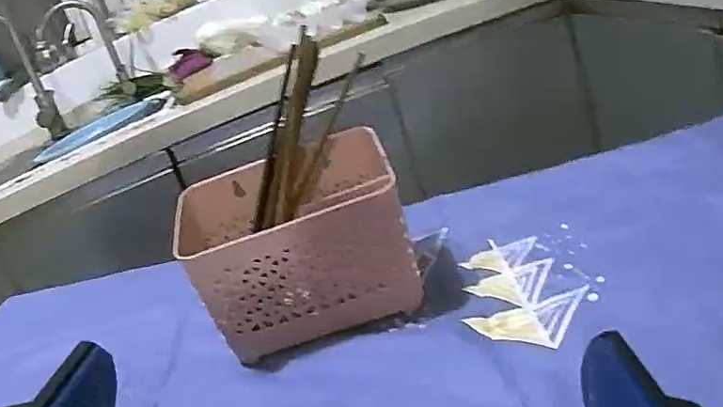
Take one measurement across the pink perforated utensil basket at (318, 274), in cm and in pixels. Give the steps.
Real size ≈ 15.6 cm
Opposite edges: (191, 280), (401, 213)
Size in the image = √((401 - 191)² + (280 - 213)²) = 220 px
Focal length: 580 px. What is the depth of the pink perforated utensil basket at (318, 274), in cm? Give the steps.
Distance from the camera = focal length × real size / size in the image = 580 × 15.6 / 220 = 41.1 cm
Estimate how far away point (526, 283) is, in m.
0.411
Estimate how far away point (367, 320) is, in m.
0.430
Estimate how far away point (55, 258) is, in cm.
92.8
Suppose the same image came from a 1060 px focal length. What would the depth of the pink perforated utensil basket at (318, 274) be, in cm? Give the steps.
Distance from the camera = focal length × real size / size in the image = 1060 × 15.6 / 220 = 75.2 cm
